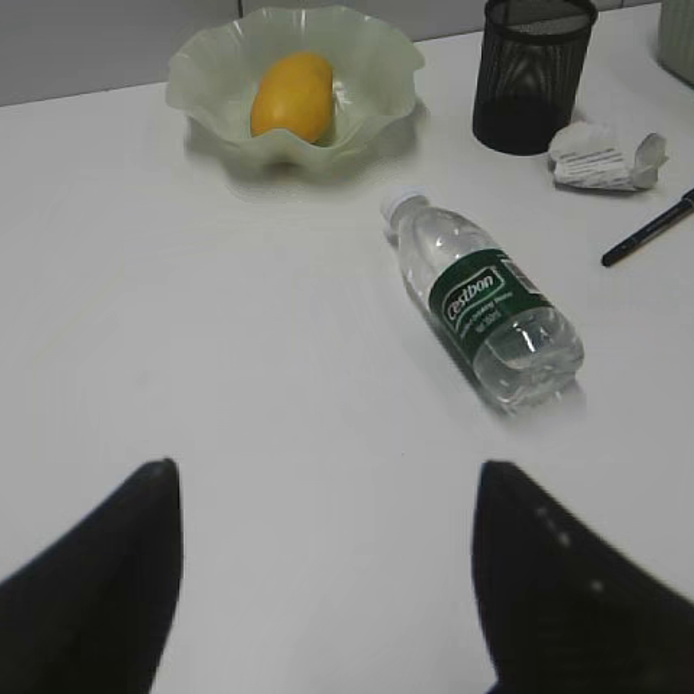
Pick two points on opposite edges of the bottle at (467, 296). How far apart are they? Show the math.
True span ≈ 5.6 cm
Edges: (437, 319), (514, 263)
Span in the image = sqrt((514 - 437)^2 + (319 - 263)^2) = 95 px
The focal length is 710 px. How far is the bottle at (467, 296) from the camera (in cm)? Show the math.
Distance from the camera = focal length * true span / span in the image = 710 * 5.6 / 95 = 41.9 cm
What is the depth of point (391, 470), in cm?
39.6
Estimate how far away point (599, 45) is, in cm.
68.9
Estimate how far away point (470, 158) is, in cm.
58.2
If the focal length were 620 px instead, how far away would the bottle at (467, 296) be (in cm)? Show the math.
Distance from the camera = focal length * true span / span in the image = 620 * 5.6 / 95 = 36.5 cm
